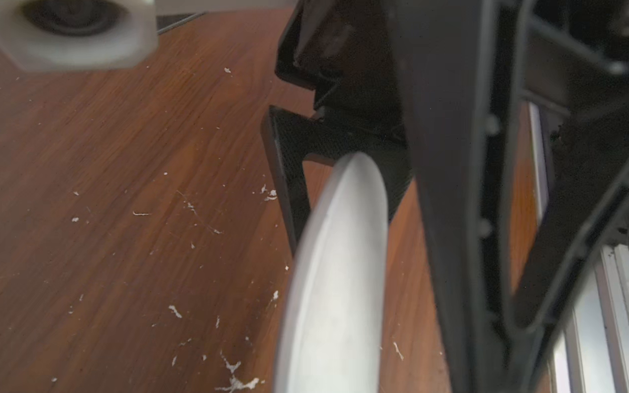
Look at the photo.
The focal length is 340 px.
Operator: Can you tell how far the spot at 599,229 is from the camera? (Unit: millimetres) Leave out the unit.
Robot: 69
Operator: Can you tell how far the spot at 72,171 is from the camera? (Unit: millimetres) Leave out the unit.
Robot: 349
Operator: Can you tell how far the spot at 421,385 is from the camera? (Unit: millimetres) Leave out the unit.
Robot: 220
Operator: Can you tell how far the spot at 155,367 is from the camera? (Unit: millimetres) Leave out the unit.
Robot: 230
